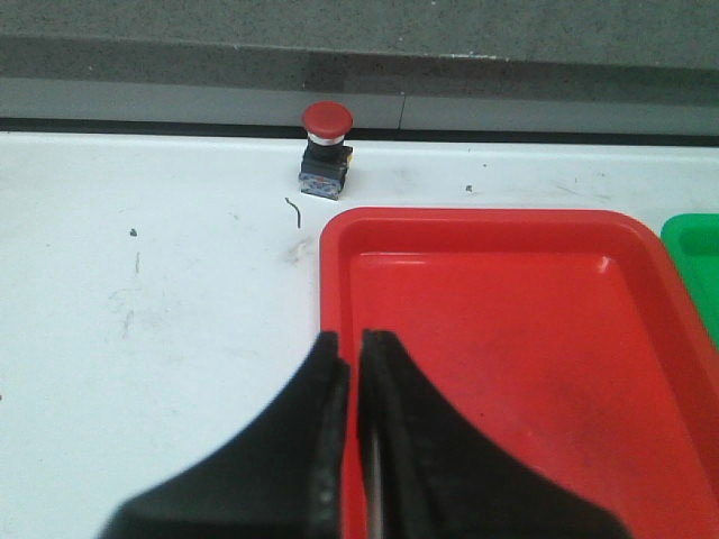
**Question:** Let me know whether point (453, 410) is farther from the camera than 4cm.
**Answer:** yes

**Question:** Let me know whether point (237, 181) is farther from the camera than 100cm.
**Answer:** no

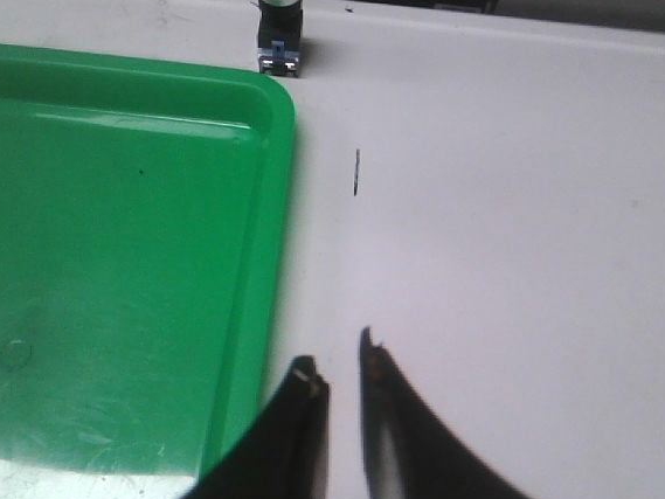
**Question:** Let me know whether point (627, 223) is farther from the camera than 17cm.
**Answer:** yes

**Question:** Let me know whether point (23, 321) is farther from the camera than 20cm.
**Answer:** yes

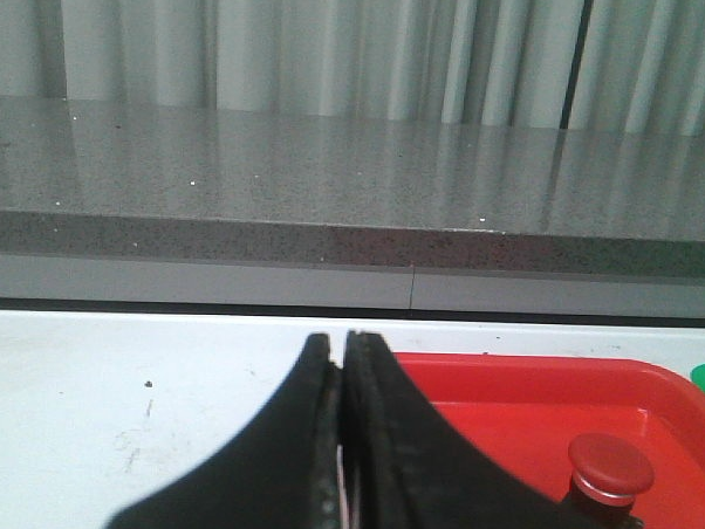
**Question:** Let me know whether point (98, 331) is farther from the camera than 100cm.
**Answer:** no

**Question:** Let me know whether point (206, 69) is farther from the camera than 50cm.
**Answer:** yes

